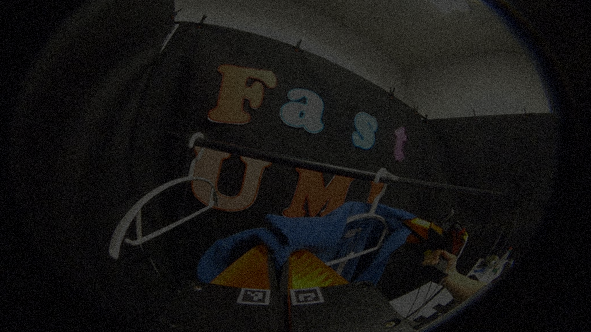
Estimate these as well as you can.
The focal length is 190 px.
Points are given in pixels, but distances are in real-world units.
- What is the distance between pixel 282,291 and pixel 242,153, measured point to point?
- Somewhere around 266 mm.
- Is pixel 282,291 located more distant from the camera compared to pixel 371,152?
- no
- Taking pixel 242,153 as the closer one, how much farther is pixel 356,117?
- That's about 620 mm.
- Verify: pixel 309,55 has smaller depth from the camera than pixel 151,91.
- no
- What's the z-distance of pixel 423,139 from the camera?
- About 1089 mm from the camera.
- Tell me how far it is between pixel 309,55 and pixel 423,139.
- roughly 1022 mm
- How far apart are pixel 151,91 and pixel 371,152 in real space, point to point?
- That's roughly 1161 mm.
